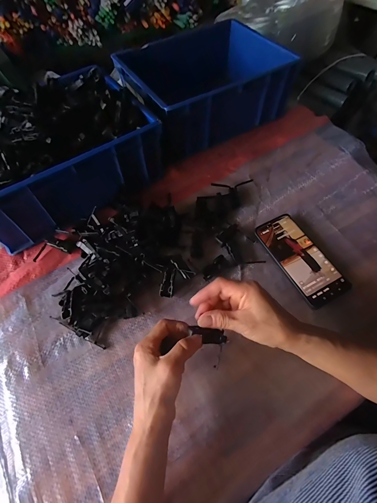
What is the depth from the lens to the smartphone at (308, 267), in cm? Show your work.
Edges: (267, 222), (334, 299)
Real span across the line of sight ≈ 17.2 cm
Span in the image = √((334 - 267)² + (299 - 222)²) = 102 px
Focal length ≈ 260 px
Depth = focal length × real span / span in the image = 260 × 17.2 / 102 = 43.8 cm
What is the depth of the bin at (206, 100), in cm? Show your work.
Edges: (155, 114), (295, 54)
Real span across the line of sight ≈ 35.3 cm
Span in the image = √((295 - 155)² + (114 - 54)²) = 152 px
Depth = focal length × real span / span in the image = 260 × 35.3 / 152 = 60.4 cm
